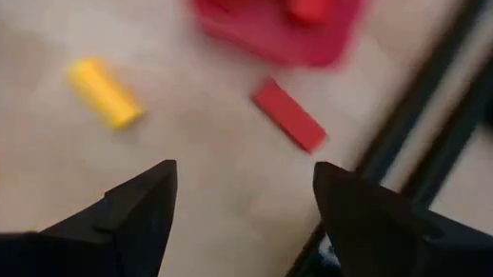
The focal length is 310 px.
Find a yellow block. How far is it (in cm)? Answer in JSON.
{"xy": [111, 100], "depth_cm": 24.7}
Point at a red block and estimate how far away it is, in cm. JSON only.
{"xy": [272, 100], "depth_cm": 28.0}
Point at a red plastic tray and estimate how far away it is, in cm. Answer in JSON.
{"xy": [291, 44], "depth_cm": 26.5}
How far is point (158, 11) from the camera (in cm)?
27.3
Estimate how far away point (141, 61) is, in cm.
27.4
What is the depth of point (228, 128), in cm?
28.5
